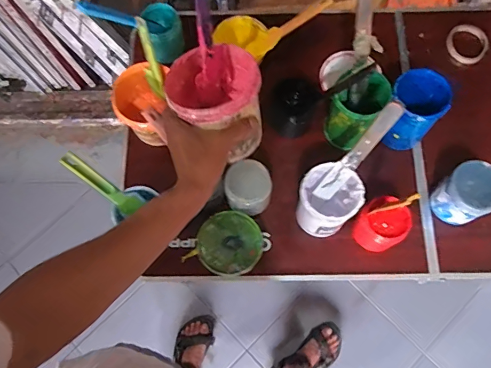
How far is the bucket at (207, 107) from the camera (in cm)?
59.6
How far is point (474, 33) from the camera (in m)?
0.93
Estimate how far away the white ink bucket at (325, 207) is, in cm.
77.1
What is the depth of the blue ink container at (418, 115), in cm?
80.7
